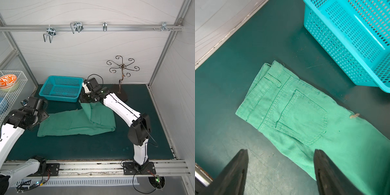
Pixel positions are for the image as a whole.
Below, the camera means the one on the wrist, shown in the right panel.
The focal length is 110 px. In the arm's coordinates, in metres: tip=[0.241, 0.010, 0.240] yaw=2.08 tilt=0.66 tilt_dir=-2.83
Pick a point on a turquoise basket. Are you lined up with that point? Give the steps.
Turquoise basket: at (337, 55)
Going straight down, the gripper lands at: (270, 129)
Gap right in the image ≈ 0.201 m
Gap up in the image ≈ 0.205 m
Image right, in the arm's axes = (cos(yaw), sin(yaw)) = (cos(2.08), sin(2.08)) = (-0.487, 0.873)
Image up, in the arm's axes = (-sin(yaw), cos(yaw)) = (-0.873, -0.487)
Move = gap right × image right + gap up × image up = 0.201 × (-0.487, 0.873) + 0.205 × (-0.873, -0.487) = (-0.277, 0.076) m
Goal = tip + move = (0.241, 0.010) + (-0.277, 0.076) = (-0.036, 0.086) m
Distance to move = √((-0.277)² + 0.076²) = 0.287 m
Lined up (within 0.02 m)? 0.287 ≥ 0.02, so no
